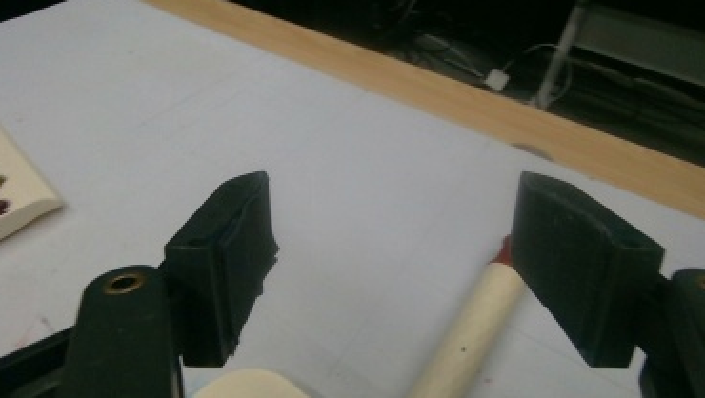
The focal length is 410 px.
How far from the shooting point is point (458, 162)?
0.31 metres

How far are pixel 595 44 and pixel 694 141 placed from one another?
515 millimetres

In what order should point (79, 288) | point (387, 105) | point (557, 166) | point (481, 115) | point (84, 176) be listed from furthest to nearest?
point (481, 115)
point (387, 105)
point (557, 166)
point (84, 176)
point (79, 288)

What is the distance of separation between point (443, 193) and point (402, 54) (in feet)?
5.13

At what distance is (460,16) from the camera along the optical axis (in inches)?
67.15

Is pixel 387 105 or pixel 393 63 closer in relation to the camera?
pixel 387 105

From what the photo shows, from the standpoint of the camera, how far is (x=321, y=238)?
26.1cm

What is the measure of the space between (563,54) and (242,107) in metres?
1.33

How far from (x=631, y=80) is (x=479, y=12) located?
653 mm

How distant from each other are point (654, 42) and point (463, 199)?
1.37 meters

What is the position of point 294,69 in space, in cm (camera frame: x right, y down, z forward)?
(-5.6, -12.5, 39.6)

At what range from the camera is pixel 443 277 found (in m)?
0.24

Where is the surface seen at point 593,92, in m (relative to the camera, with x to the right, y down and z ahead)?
(0.955, -0.423, 1.604)

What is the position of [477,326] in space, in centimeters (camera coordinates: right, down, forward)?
(6.0, 6.1, 19.9)

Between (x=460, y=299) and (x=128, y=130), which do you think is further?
(x=128, y=130)

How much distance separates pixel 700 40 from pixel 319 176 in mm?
1441

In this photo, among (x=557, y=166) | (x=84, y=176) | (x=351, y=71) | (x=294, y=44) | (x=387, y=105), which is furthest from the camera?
(x=294, y=44)

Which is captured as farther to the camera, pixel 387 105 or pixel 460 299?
pixel 387 105

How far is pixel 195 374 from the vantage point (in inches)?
7.95

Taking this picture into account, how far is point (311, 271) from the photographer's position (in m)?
0.24

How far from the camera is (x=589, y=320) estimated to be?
0.251 feet

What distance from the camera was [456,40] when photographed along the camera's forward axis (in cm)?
176.6

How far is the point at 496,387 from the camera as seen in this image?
20.2 cm
